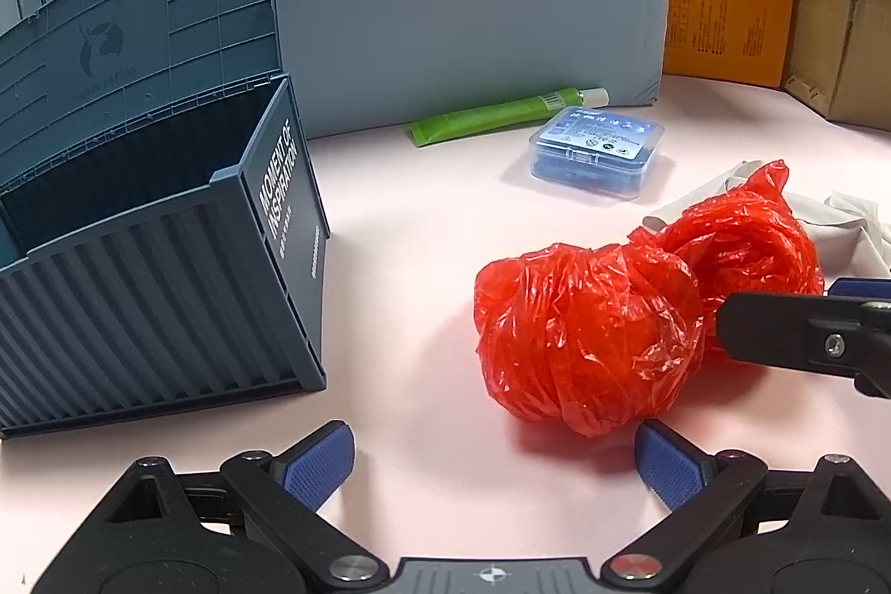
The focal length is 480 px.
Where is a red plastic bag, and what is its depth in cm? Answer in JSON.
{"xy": [589, 338], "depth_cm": 12.5}
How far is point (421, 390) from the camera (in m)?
0.18
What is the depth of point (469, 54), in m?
0.32
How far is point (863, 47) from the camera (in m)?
0.32
